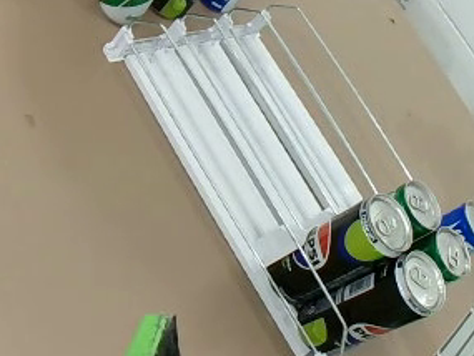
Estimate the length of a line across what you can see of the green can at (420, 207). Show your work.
Physical size ≈ 5.1 cm
Edge pixels: (408, 181), (432, 231)
Apparent size = sqrt((432 - 408)^2 + (231 - 181)^2) = 55 px
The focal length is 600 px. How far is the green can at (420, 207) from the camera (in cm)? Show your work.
Distance = focal length * physical size / apparent size = 600 * 5.1 / 55 = 55.6 cm
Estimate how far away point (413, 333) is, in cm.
66.5
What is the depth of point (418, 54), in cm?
105.2
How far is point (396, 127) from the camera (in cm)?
86.9
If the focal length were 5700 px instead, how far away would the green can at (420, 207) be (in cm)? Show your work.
Distance = focal length * physical size / apparent size = 5700 * 5.1 / 55 = 528.5 cm
